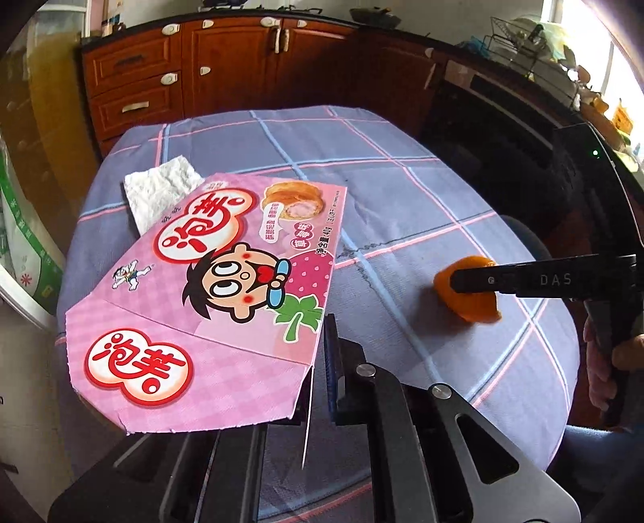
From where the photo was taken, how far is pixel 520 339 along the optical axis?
17.8 centimetres

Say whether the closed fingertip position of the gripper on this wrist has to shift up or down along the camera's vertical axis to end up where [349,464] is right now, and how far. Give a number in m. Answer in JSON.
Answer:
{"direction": "down", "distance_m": 0.086}

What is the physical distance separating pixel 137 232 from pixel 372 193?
25.5cm

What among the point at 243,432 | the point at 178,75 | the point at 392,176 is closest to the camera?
the point at 243,432

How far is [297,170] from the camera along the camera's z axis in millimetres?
282

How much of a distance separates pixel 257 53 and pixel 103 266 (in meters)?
1.02

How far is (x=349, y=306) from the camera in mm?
179

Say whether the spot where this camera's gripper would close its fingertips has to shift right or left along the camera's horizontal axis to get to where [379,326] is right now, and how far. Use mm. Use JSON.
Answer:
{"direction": "right", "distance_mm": 47}

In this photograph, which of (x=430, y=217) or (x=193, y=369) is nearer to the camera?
(x=193, y=369)

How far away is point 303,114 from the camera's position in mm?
414

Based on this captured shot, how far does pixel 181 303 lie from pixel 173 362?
0.093 feet

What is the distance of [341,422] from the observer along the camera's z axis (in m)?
0.07

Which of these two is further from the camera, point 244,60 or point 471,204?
point 244,60

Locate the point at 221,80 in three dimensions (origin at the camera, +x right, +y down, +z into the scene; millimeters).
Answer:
(-379, -742, 762)

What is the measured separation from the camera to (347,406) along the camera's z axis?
0.06 meters

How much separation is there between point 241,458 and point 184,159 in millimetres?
324

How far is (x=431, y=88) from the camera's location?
0.64m

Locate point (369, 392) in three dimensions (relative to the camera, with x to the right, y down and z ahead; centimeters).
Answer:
(1.7, 4.1, 6.9)

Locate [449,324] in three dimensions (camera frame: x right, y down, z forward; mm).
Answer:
(112, 51, 180)

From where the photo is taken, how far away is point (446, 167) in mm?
369

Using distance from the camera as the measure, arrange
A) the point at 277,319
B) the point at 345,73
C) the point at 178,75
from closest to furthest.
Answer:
the point at 277,319 < the point at 178,75 < the point at 345,73

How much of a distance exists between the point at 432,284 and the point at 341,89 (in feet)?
3.82

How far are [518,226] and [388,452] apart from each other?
58.5cm

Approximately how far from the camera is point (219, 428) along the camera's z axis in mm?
50

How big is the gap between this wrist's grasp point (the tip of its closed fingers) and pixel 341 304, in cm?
5.3

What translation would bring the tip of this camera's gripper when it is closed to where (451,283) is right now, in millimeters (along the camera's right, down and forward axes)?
(108, -17, 44)

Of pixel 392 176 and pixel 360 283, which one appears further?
pixel 392 176
